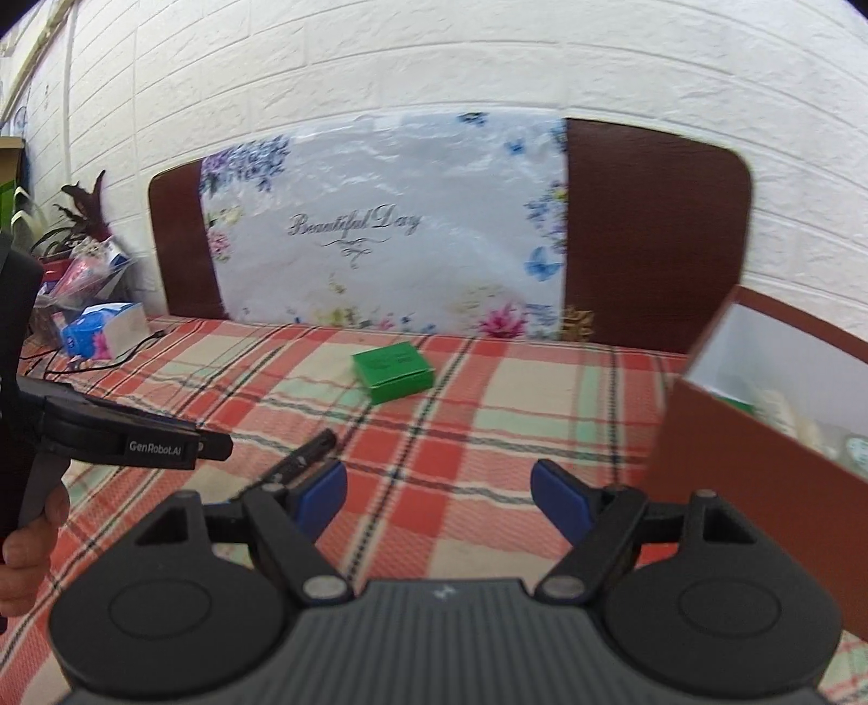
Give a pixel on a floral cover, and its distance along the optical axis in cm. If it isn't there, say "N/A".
(380, 234), 42.1 centimeters
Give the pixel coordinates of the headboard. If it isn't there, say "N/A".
(651, 234)
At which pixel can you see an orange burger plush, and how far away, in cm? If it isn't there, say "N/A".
N/A
